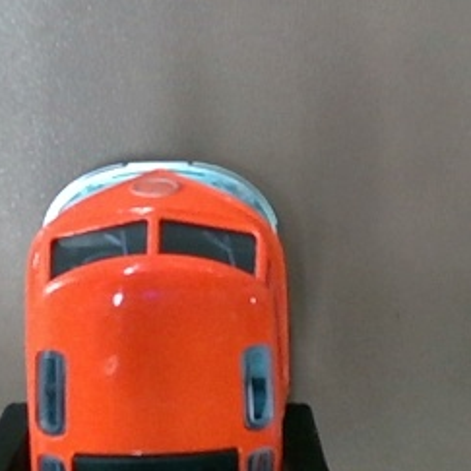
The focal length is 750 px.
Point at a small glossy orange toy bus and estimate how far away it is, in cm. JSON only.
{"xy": [156, 293], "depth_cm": 12.4}
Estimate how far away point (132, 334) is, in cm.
12.3
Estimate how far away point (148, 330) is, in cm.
12.3
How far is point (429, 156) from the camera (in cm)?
16.2
